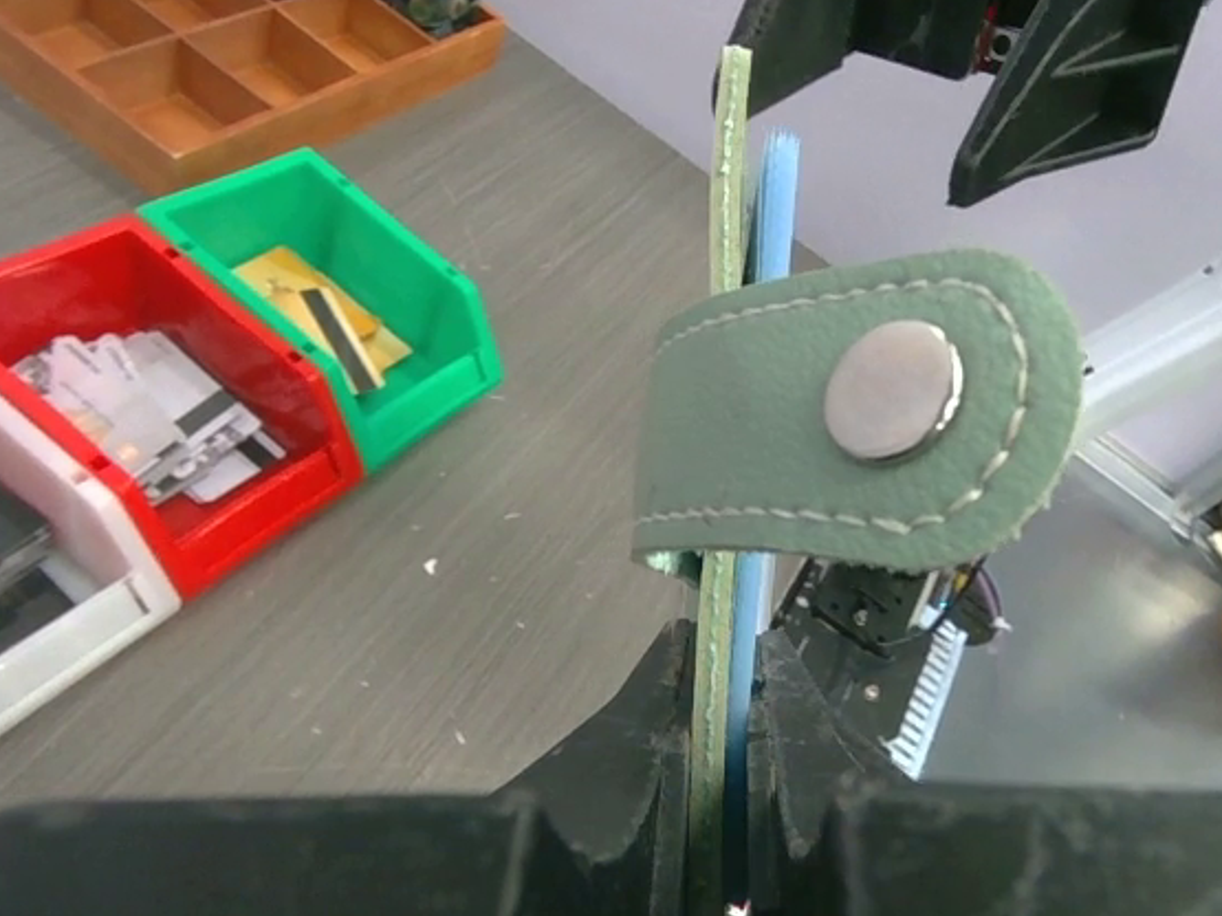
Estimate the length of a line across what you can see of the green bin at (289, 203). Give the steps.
True size ≈ 18.5 cm
Opposite edges: (238, 173), (452, 412)
Size in the image = √((452 − 238)² + (412 − 173)²) = 321 px
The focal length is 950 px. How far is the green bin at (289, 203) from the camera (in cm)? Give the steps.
Depth = focal length × true size ÷ size in the image = 950 × 18.5 ÷ 321 = 54.8 cm
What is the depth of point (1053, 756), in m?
0.685
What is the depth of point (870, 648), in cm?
66.3
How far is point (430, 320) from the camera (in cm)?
60.8
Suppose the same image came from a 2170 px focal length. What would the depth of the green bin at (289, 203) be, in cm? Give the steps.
Depth = focal length × true size ÷ size in the image = 2170 × 18.5 ÷ 321 = 125.1 cm
